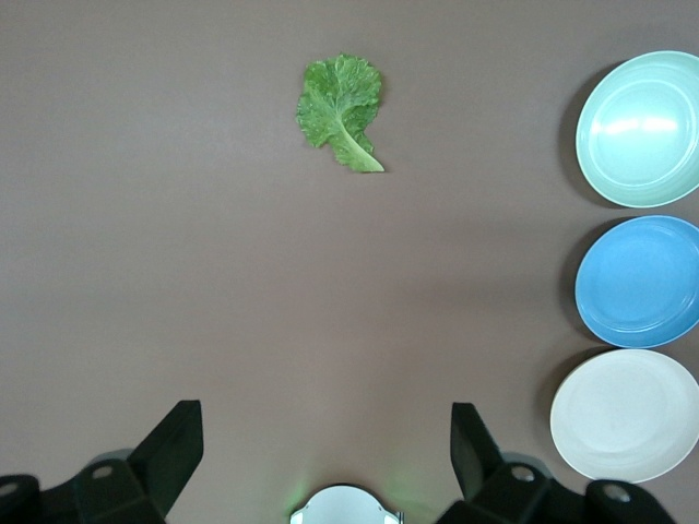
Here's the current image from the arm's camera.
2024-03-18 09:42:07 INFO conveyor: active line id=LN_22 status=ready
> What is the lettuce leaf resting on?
The grey-brown surface
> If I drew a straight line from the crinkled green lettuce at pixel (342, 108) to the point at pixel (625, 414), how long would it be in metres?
The distance separating the crinkled green lettuce at pixel (342, 108) and the point at pixel (625, 414) is roughly 0.645 m.
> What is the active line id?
LN_22
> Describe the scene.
A crinkled green lettuce leaf lies on a plain grey-brown surface. Three empty plates, mint green, blue and white, are lined up along the right side. Black gripper fingers and a white rounded object show at the bottom edge.
